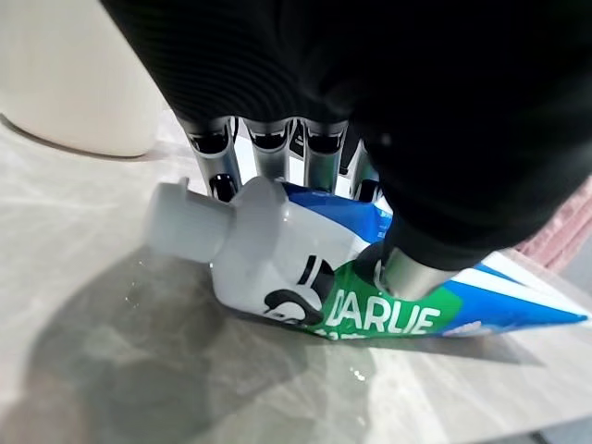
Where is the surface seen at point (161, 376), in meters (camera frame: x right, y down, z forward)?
(-0.055, 0.053, 0.114)

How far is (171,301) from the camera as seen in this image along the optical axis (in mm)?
144

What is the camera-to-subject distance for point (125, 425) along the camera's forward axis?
0.317 ft

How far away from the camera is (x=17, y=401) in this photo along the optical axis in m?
0.090

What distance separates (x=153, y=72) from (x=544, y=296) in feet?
0.784

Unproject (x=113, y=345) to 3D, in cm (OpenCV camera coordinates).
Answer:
(-7.6, 4.2, 11.6)

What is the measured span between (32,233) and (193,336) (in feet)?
0.316

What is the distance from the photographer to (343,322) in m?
0.147

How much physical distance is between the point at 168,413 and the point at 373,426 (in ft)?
0.293

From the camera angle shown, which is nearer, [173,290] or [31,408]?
[31,408]

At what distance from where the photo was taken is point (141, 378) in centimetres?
11.1

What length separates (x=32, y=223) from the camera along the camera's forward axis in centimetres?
14.9

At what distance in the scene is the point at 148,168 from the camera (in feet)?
0.814

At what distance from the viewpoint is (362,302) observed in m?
0.144

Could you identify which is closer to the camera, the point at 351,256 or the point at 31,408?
the point at 31,408

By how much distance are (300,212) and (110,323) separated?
0.306 feet

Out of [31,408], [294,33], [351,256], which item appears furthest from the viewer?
[351,256]

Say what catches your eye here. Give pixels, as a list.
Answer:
- tube (305, 278)
